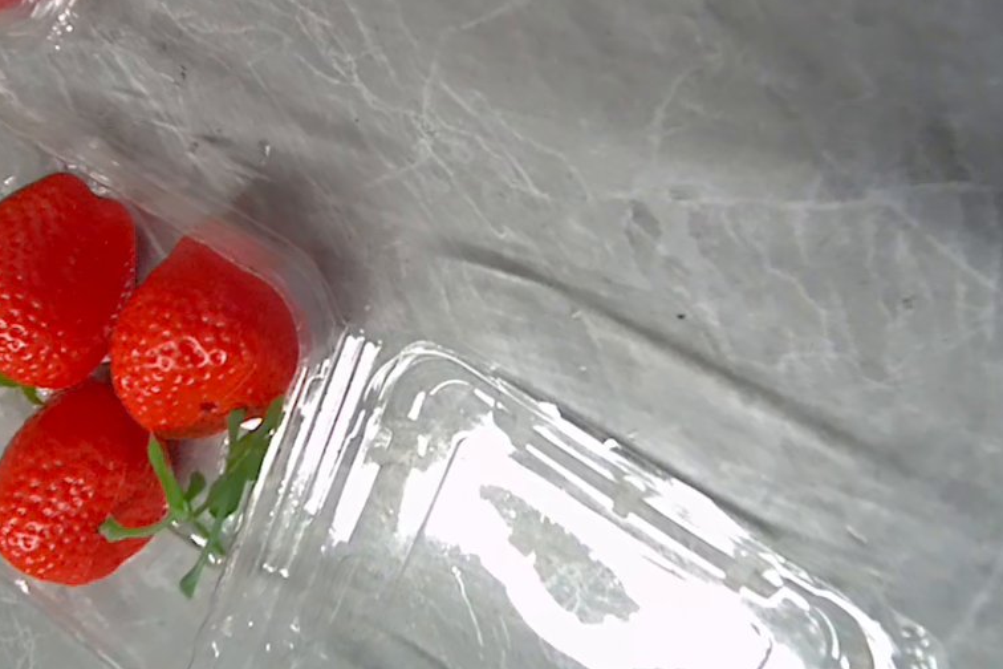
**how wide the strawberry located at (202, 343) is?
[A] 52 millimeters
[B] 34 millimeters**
[B] 34 millimeters

